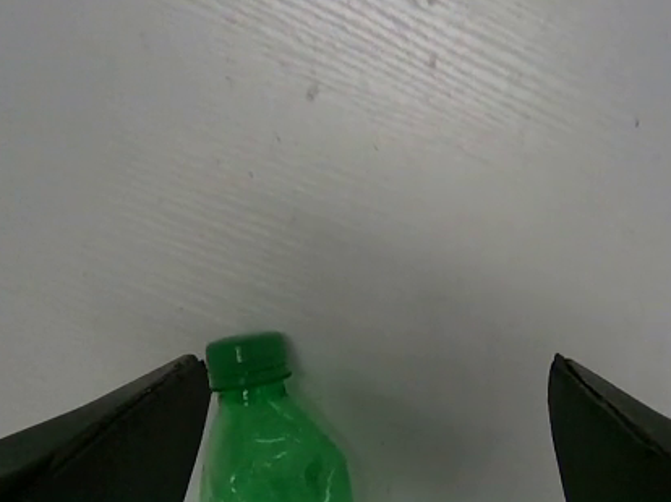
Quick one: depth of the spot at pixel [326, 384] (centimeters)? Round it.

About 26 centimeters.

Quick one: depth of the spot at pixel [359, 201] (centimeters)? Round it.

About 25 centimeters.

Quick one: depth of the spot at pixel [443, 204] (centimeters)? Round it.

About 25 centimeters.

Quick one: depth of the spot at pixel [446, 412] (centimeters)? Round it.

About 26 centimeters.

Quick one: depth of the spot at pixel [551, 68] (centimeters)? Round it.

About 24 centimeters.

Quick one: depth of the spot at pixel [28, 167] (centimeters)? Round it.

About 26 centimeters.

